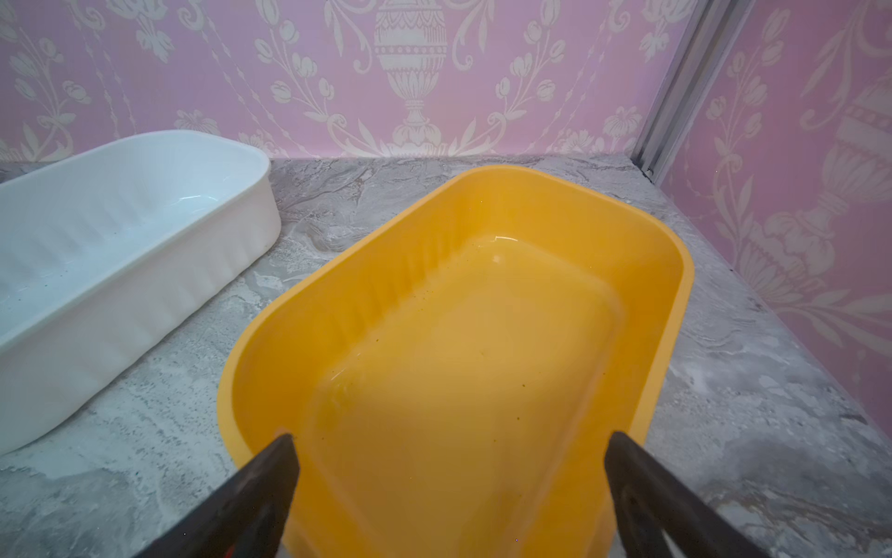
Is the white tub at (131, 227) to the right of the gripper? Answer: No.
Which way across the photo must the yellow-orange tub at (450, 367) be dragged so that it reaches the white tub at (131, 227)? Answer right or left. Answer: left
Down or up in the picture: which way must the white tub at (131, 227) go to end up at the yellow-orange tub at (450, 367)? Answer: down
